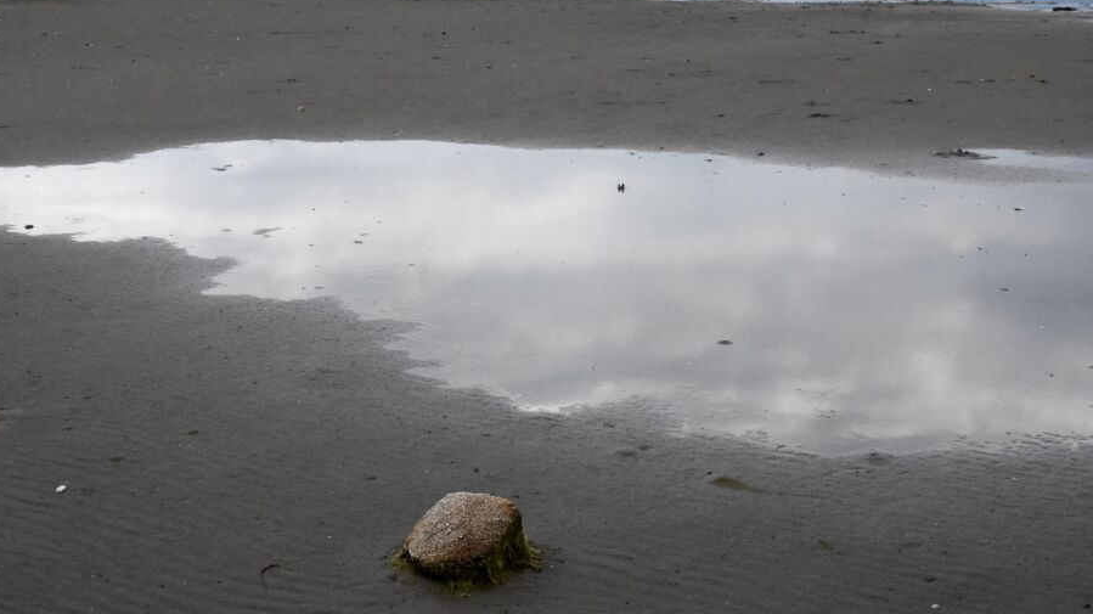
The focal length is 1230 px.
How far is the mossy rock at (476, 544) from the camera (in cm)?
350.8
